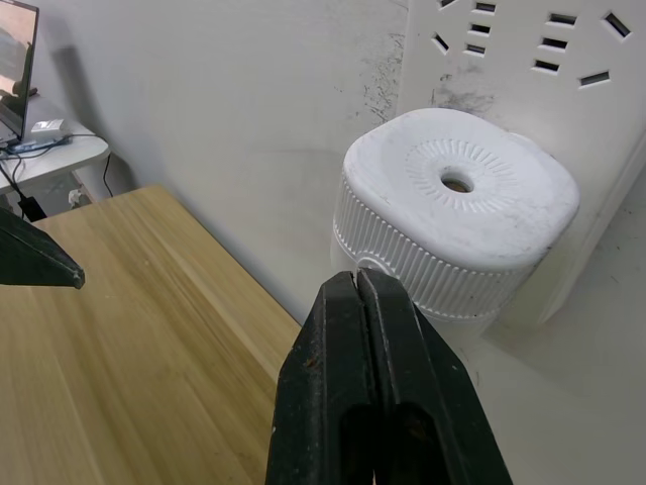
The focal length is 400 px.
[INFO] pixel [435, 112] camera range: 12.1 cm
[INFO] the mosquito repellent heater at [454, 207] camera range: 9.7 cm
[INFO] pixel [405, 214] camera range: 9.3 cm
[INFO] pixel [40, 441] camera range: 29.5 cm
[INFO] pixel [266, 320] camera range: 39.2 cm
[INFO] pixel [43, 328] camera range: 37.4 cm
